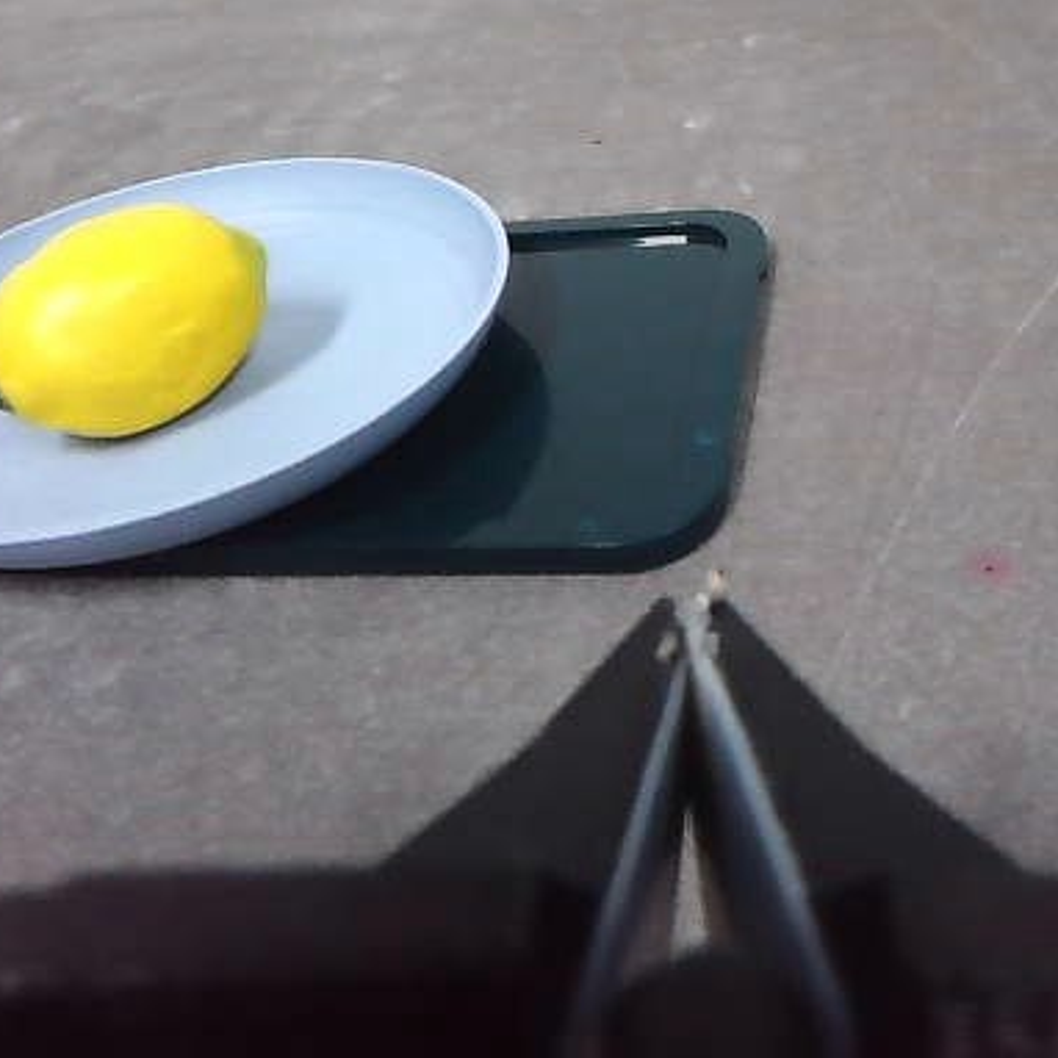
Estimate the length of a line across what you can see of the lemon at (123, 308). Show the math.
Physical size ≈ 6.3 cm
Opposite edges: (123, 209), (123, 433)
Apparent size = 433 - 209 = 224 px
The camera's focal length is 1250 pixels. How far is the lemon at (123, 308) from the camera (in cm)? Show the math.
Distance from the camera = focal length · physical size / apparent size = 1250 · 6.3 / 224 = 35.2 cm
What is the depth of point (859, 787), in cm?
9.0
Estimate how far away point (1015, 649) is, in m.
0.265
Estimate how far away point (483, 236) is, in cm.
37.7
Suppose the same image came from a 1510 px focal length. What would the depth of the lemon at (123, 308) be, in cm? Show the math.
Distance from the camera = focal length · physical size / apparent size = 1510 · 6.3 / 224 = 42.5 cm
